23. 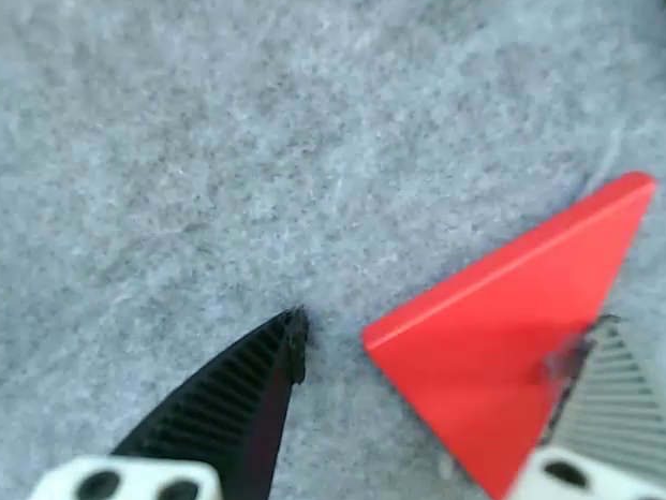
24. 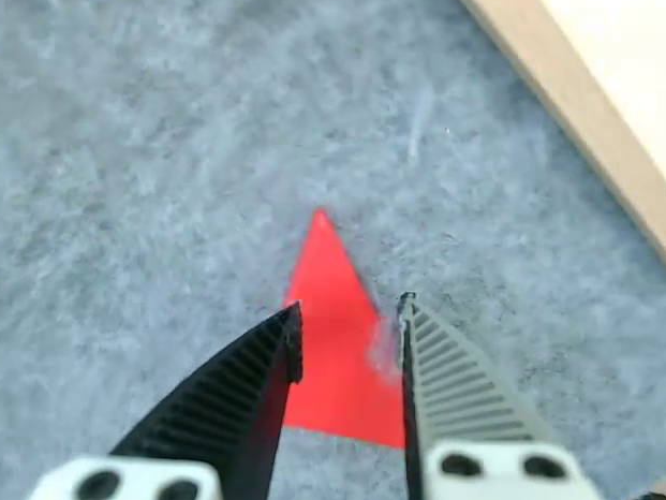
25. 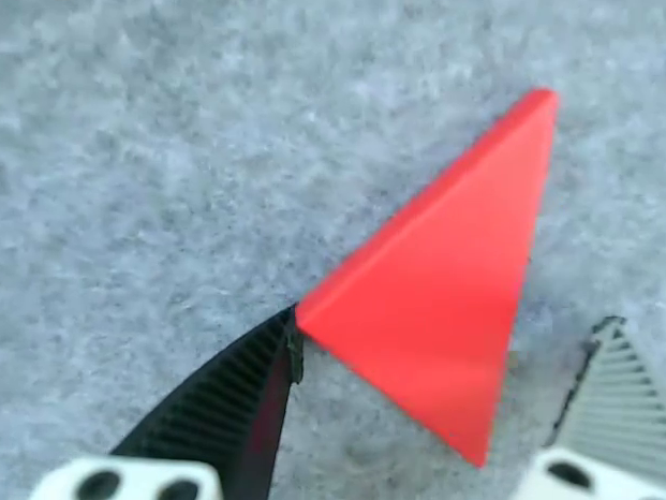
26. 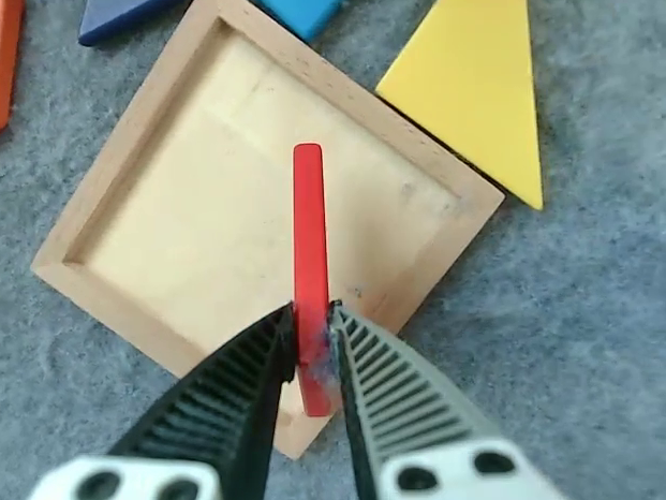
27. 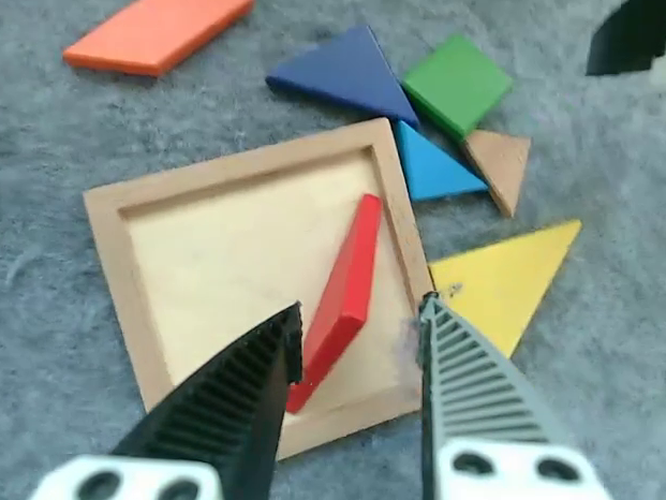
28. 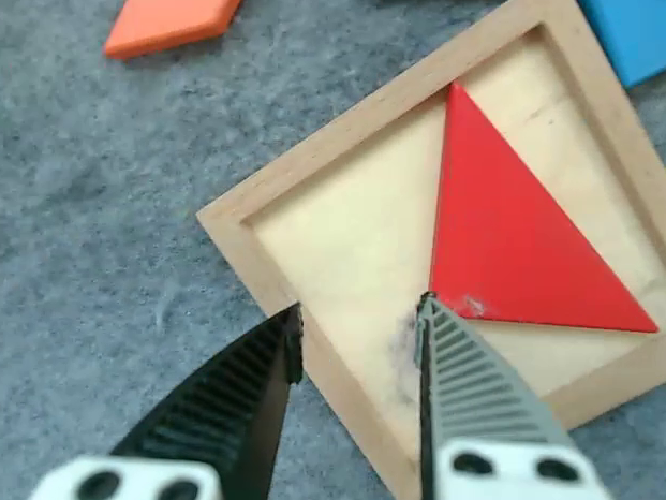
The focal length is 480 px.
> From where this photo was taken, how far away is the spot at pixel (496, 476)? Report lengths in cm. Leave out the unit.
7.2
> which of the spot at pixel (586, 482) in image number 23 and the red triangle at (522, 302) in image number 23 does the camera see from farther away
red triangle at (522, 302) in image number 23
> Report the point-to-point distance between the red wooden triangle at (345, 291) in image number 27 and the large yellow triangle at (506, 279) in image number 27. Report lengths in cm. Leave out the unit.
8.3
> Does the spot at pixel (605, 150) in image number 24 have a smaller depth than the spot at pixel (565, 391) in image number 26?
yes
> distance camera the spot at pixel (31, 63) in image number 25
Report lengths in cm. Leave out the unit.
8.7
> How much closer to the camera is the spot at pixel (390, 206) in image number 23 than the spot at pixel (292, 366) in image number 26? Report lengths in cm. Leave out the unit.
2.0
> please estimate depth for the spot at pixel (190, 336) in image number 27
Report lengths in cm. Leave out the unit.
18.7
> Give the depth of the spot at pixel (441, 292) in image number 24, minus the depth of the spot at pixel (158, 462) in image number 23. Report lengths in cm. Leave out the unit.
6.6
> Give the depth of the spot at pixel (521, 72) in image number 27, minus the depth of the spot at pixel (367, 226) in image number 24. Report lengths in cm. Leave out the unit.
8.7
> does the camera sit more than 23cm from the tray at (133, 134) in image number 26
no
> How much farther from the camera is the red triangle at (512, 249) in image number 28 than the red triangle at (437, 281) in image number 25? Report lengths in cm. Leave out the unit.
4.1
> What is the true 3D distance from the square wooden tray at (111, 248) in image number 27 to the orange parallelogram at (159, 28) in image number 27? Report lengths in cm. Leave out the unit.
8.4
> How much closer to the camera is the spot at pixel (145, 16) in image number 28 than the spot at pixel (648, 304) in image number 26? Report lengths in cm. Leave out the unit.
3.4
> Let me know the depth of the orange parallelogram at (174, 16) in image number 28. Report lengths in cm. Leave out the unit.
13.2
